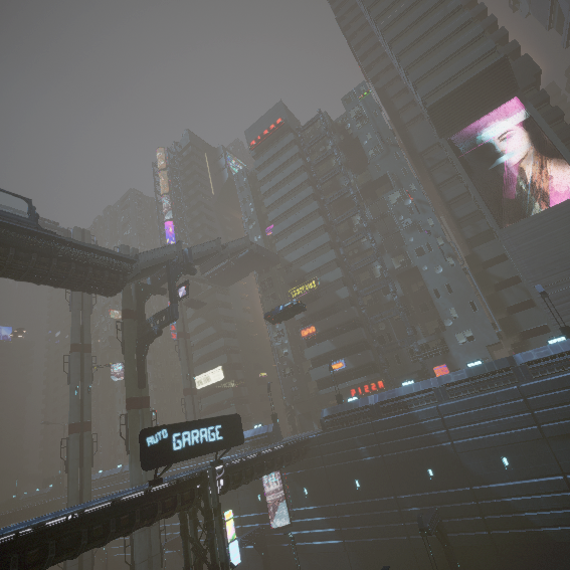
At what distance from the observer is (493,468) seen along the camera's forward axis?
23.7 meters

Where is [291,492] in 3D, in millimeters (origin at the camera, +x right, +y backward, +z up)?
(596, -32278, -20947)

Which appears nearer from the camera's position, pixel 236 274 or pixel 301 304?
pixel 301 304

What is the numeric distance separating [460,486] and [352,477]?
8.96 m

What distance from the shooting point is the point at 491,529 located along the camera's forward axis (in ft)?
74.9

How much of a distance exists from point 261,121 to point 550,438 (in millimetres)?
61479

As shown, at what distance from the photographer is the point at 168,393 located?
76373mm

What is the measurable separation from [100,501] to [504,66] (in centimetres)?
5465

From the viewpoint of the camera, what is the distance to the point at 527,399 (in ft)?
76.3

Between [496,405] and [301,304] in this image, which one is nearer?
[496,405]

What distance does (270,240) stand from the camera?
57648 mm

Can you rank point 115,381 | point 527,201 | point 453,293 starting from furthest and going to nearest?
point 115,381
point 527,201
point 453,293

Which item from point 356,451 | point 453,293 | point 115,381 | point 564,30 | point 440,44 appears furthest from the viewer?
point 115,381

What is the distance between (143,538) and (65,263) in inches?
897

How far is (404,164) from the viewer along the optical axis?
151 feet

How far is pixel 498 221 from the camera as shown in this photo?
2102 inches

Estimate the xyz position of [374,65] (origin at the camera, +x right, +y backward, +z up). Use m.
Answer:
(15.19, -55.22, 37.30)

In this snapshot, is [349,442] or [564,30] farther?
[564,30]

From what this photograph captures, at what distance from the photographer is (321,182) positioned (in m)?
51.5

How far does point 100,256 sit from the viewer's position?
26974 millimetres

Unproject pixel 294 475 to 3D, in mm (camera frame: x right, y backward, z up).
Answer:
(901, -32271, -19199)

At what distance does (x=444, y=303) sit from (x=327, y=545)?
28.6 metres

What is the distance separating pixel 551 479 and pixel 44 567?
2956 cm
